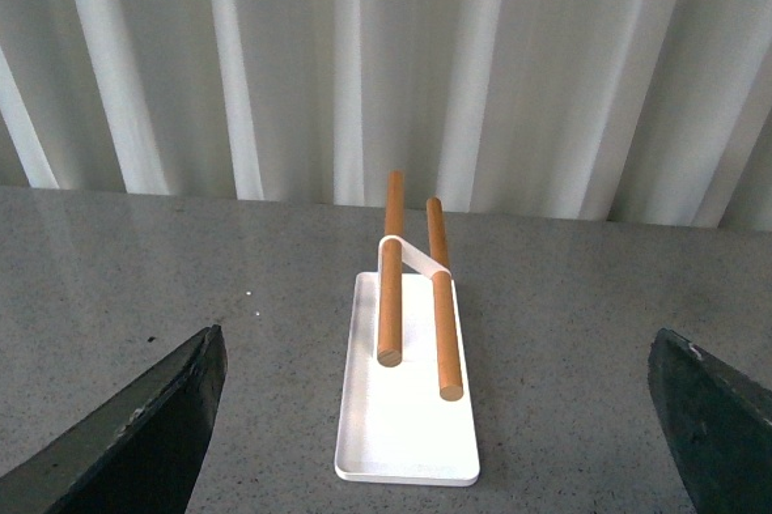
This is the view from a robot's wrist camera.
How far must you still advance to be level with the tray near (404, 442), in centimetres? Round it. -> 19 cm.
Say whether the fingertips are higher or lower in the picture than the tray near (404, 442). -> Higher.
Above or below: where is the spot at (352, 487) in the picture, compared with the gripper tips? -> Below.
